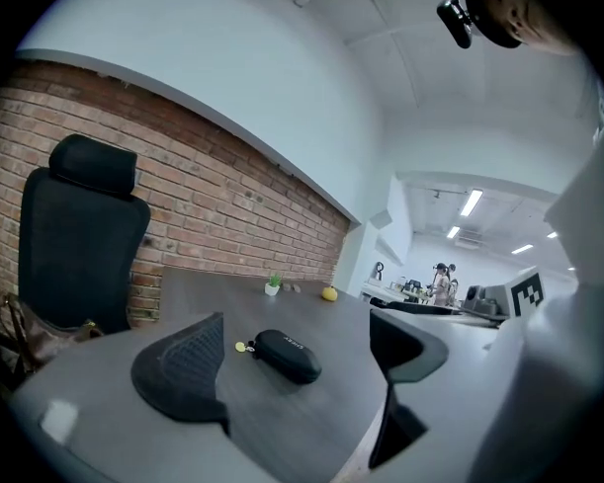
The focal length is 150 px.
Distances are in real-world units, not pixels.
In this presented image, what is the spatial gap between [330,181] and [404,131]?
1.551 meters

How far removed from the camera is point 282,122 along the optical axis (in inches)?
24.70

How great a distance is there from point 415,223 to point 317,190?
526.1 cm

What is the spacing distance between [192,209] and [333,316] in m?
0.801

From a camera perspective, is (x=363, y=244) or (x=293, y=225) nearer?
(x=293, y=225)

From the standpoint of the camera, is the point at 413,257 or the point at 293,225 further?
the point at 413,257

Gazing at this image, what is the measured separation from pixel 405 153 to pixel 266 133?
5.521 feet

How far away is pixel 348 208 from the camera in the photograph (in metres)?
1.215

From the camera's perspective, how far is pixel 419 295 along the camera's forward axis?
2.759m

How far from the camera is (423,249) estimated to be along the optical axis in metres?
4.549

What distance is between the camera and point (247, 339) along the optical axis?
0.333 metres

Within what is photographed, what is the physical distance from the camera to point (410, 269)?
4.655 m

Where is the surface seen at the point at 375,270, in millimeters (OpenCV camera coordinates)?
(1399, 551, 2659)

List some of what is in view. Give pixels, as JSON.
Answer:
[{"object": "person", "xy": [442, 281]}]

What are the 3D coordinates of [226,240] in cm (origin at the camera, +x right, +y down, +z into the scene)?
(-37.8, -0.5, 70.6)

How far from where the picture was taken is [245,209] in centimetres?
74.5

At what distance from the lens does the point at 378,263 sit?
105.38 inches

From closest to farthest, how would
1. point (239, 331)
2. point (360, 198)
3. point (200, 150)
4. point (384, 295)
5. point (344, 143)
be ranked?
point (239, 331), point (200, 150), point (344, 143), point (360, 198), point (384, 295)
